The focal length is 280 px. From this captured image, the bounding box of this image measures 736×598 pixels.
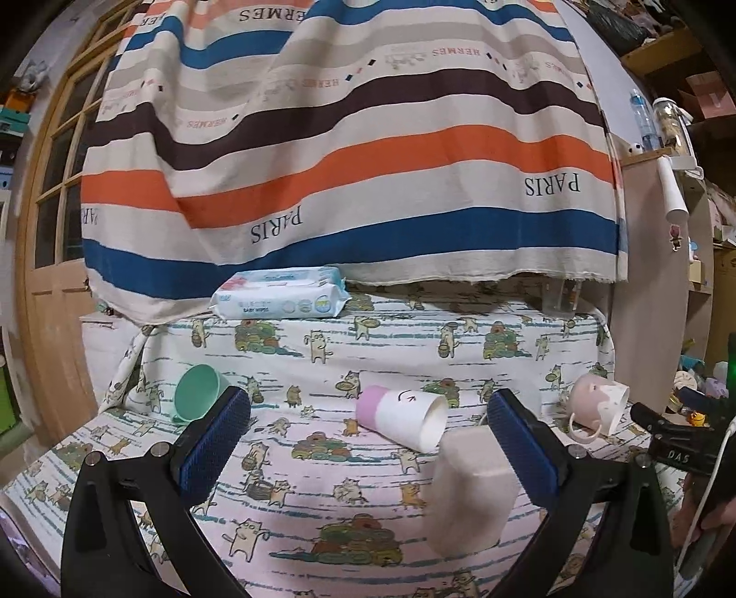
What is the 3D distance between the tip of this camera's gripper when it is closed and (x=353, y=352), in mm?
286

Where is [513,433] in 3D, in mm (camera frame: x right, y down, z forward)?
(54, 46, 86)

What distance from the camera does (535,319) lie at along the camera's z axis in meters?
0.444

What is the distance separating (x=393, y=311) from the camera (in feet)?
1.601

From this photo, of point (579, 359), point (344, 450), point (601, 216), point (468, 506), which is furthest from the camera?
point (579, 359)

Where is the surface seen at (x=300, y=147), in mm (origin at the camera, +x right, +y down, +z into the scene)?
(-118, -286, 439)

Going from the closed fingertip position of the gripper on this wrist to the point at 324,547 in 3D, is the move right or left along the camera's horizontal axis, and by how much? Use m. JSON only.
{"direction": "left", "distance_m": 0.036}

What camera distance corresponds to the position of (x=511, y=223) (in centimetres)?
39.7

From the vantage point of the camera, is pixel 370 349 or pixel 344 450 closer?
pixel 344 450

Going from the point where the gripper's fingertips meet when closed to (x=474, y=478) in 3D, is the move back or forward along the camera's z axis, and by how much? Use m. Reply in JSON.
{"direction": "forward", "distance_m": 0.022}

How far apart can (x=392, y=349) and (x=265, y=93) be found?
18.59 inches

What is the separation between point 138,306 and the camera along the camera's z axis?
0.357 meters

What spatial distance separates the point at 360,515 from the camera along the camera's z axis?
220mm

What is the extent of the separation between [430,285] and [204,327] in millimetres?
435

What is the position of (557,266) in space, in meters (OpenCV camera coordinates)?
(0.335, -0.072, 0.411)

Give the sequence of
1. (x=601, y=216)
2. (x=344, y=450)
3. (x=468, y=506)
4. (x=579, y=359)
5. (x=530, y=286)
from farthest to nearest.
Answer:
(x=530, y=286)
(x=579, y=359)
(x=601, y=216)
(x=344, y=450)
(x=468, y=506)

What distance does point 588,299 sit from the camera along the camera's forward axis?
0.507 m

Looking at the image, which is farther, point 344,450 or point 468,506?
point 344,450

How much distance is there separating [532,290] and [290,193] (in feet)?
1.833

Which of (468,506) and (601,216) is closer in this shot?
(468,506)

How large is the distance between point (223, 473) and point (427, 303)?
1.417 ft

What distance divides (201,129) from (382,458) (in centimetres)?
63.4

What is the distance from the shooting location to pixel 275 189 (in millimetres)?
449

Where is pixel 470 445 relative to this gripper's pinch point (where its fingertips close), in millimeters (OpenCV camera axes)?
(78, 68, 52)

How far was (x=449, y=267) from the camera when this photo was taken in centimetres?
42.9

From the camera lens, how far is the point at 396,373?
42.7 cm

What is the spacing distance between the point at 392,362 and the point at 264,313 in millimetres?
205
